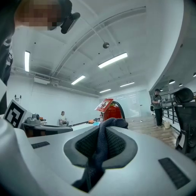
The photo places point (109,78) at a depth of 4.93 m.
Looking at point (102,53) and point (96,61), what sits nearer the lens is point (102,53).
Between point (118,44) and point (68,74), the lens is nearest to point (118,44).
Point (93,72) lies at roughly 3.96 m from the camera.
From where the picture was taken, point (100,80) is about 5.17 m away.
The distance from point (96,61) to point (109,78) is 2.26 m.
